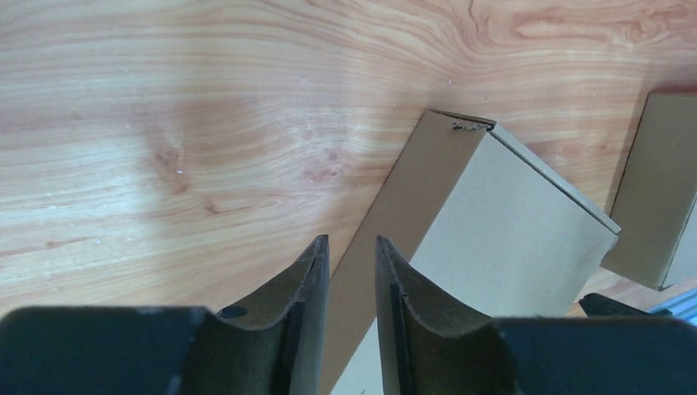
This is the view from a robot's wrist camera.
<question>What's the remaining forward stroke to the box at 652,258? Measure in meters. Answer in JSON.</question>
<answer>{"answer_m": 0.096}</answer>
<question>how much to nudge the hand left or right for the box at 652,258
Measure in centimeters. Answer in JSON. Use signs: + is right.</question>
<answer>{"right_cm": 29.7}</answer>
